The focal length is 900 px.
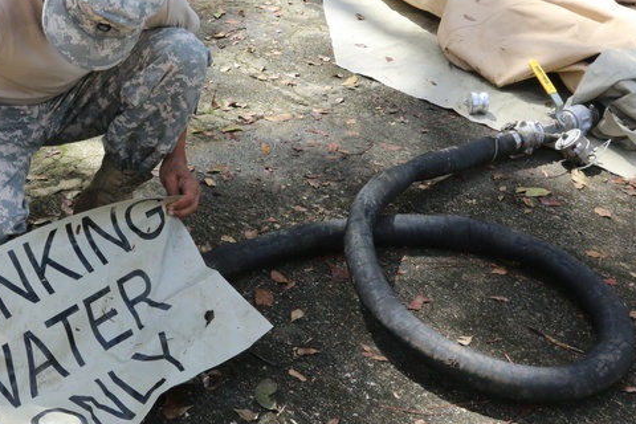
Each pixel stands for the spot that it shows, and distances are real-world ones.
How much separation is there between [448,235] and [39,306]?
1.22 metres

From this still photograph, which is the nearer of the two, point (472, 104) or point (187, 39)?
point (187, 39)

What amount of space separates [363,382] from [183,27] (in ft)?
3.27

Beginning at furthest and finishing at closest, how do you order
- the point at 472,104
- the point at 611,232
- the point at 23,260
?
the point at 472,104 → the point at 611,232 → the point at 23,260

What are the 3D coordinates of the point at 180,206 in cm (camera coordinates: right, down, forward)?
(-35, -1, 227)

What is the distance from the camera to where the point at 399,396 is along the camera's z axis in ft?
7.27

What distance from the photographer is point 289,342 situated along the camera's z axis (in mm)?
2338

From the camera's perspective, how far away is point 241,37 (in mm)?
3953

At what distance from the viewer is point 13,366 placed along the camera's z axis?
1939 millimetres

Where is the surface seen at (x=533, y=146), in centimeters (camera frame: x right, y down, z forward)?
(74, -23, 323)

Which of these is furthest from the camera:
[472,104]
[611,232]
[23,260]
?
[472,104]

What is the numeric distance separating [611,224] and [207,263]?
1.33 meters

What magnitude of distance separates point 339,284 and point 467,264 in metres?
0.40

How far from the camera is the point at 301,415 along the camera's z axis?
2.13m

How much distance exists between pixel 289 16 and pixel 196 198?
2.11m

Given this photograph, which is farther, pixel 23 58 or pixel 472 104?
pixel 472 104

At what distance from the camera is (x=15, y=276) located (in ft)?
6.57

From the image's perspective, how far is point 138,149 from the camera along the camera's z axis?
7.60ft

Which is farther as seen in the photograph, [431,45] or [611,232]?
[431,45]

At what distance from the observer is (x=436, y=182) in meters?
3.07

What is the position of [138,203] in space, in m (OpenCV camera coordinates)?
(-0.45, -0.02, 2.23)

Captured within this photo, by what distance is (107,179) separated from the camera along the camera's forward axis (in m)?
2.44

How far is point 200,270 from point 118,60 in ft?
1.95
